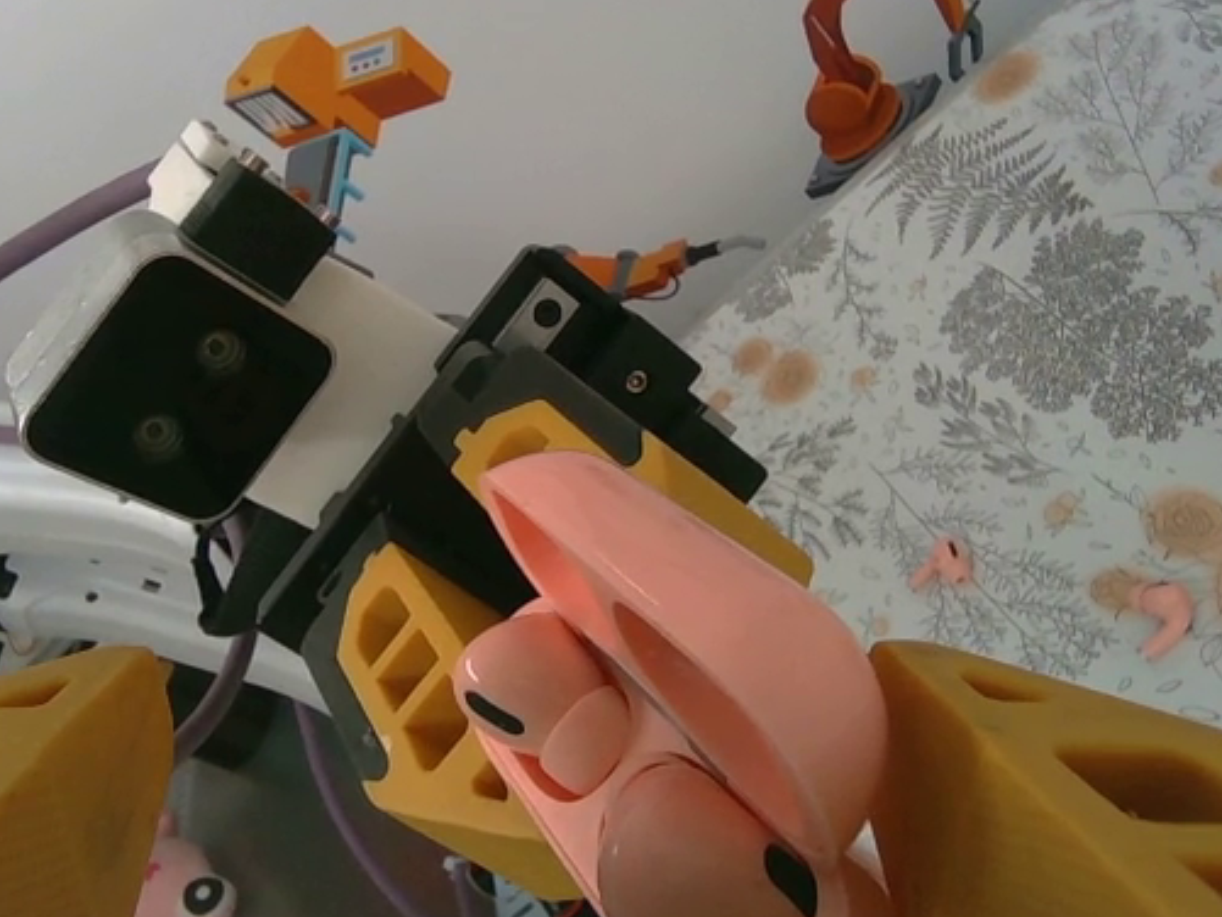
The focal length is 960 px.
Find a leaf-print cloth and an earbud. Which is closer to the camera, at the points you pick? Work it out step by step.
Leaf-print cloth: at (1018, 354), depth: about 49.8 cm
Earbud: at (530, 679), depth: about 10.8 cm
Depths: 10.8 < 49.8
Closer to the camera: earbud
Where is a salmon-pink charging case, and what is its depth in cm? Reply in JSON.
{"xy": [745, 679], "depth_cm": 7.8}
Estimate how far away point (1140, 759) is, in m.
0.07
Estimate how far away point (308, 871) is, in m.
0.69
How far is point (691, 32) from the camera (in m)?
0.67
